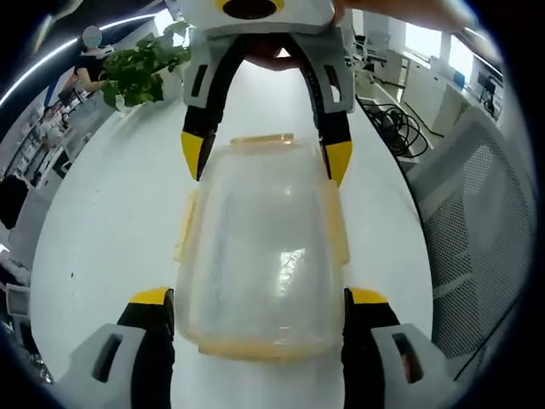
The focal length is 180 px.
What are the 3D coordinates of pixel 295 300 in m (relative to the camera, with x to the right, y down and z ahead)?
(0.028, 0.096, 0.167)

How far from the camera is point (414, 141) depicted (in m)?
0.338

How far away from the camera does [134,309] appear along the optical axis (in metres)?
0.079

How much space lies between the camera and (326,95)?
0.342ft

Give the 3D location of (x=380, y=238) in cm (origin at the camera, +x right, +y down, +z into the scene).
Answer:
(12.4, 3.5, 17.0)

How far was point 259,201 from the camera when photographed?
22.3cm

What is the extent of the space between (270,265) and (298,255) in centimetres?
3.2

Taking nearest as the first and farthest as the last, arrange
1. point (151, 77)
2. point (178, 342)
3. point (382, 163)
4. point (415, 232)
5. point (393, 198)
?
point (178, 342) → point (415, 232) → point (393, 198) → point (382, 163) → point (151, 77)

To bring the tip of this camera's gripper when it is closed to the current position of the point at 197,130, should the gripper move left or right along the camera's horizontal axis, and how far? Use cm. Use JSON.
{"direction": "left", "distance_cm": 5.6}

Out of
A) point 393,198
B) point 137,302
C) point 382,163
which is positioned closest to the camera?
point 137,302

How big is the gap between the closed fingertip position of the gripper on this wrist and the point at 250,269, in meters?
0.070

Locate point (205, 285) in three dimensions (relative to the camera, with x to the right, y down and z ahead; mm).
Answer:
(-72, 90, 184)

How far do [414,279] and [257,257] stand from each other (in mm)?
183

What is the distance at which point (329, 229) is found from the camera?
19.8 centimetres

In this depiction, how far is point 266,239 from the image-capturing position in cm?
20.3

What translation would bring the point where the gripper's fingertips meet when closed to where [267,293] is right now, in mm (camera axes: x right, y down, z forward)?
(2, 41, 50)

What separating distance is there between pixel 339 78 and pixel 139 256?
0.300 metres

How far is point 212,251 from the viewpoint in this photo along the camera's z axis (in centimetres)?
20.2

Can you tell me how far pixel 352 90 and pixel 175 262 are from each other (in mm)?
244

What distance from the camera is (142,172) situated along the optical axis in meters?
0.293

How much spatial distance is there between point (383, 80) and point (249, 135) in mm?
3427

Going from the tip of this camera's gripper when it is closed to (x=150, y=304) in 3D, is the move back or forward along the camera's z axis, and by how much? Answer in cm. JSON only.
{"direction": "back", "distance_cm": 3.4}

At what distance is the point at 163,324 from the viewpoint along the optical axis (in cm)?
7.5

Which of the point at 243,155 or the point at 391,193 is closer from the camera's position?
the point at 391,193

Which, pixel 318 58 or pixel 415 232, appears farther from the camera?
pixel 415 232

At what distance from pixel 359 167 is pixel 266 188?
0.133 meters
